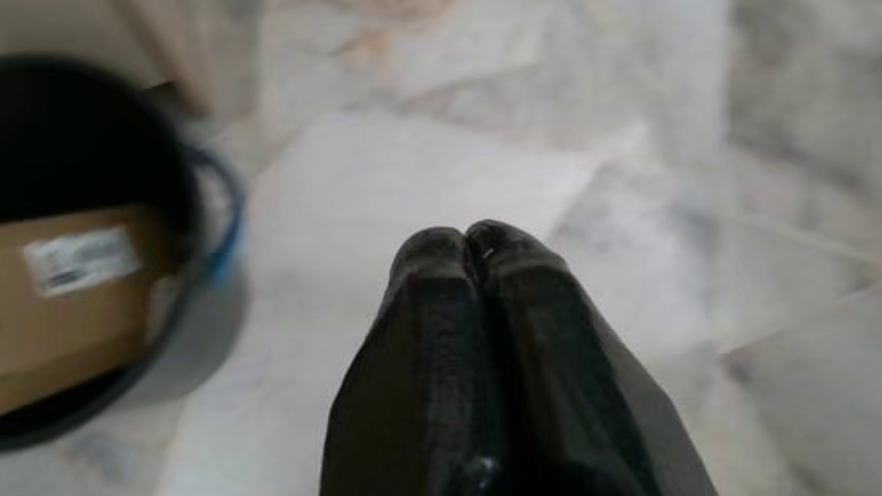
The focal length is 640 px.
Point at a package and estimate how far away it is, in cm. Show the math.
Pixel: (35, 310)
Endpoints: (18, 223), (37, 399)
Apparent span = sqrt((37 - 18)^2 + (399 - 223)^2) = 177 px
True span ≈ 15.4 cm
Depth = focal length * true span / apparent span = 640 * 15.4 / 177 = 55.7 cm
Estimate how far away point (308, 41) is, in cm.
81.9
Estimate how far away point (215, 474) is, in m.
0.69
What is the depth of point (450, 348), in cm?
6.2
